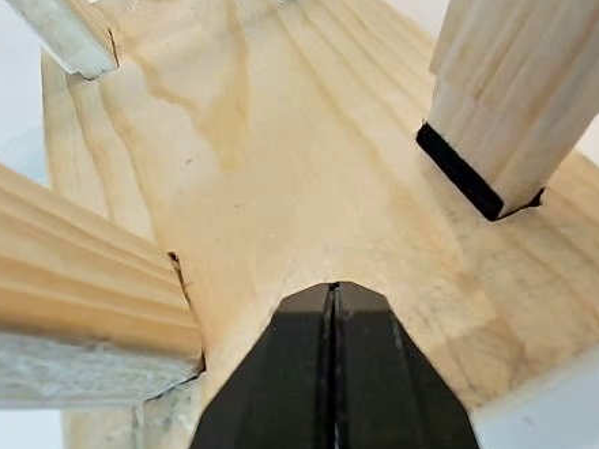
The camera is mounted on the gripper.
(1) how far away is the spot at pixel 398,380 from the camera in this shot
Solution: Around 61 millimeters.
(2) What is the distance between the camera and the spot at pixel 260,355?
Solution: Looks like 68 millimeters.
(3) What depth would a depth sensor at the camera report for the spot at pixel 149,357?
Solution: I'd estimate 89 millimeters.
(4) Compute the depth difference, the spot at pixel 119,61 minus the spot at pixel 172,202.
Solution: That's about 58 millimeters.
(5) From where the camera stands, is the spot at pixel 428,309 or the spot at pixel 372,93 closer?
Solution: The spot at pixel 428,309, it seems.
